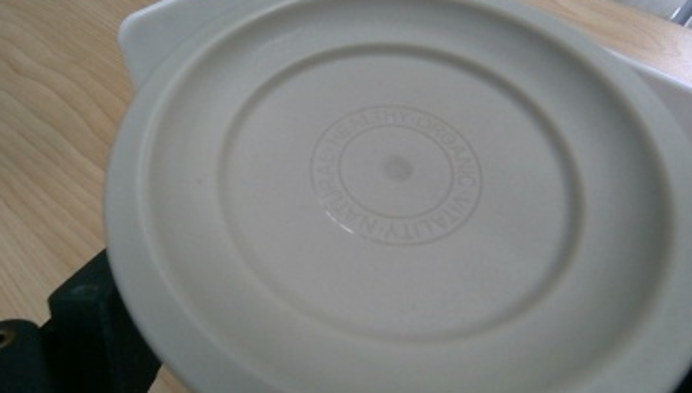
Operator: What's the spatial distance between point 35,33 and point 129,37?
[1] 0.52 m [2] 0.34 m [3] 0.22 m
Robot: [3] 0.22 m
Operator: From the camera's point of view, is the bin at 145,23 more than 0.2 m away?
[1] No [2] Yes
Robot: [1] No
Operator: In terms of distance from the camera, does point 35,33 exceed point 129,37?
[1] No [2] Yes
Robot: [2] Yes
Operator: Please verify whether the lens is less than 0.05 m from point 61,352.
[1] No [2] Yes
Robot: [1] No
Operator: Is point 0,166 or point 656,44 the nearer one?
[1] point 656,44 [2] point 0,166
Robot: [2] point 0,166
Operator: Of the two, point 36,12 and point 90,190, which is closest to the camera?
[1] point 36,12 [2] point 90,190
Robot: [2] point 90,190
